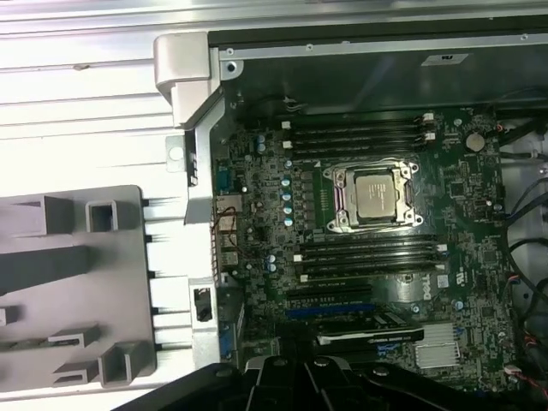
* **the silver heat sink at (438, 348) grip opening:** 4.6 centimeters
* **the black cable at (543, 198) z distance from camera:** 32.5 centimeters
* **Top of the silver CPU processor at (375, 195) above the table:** 2.3 centimeters
